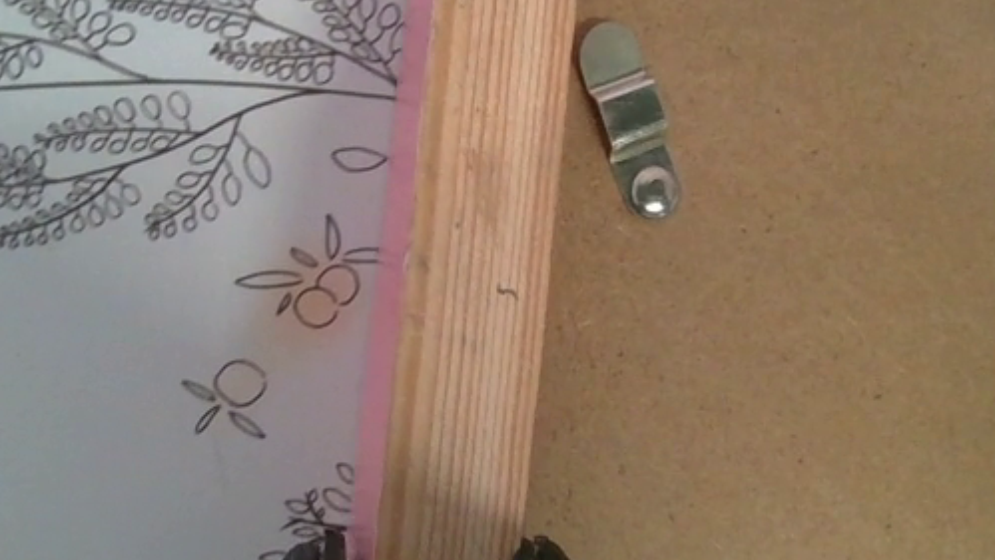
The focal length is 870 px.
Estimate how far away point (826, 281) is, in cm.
11.1
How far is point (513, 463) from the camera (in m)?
0.088
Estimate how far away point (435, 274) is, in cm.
8.7
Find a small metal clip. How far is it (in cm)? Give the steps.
Location: (623, 90)
Opposite edges: (600, 23), (663, 216)
Apparent size = √((663 − 600)² + (216 − 23)²) = 203 px
Actual size ≈ 2.5 cm
Distance from the camera = focal length × actual size / apparent size = 870 × 2.5 / 203 = 10.7 cm
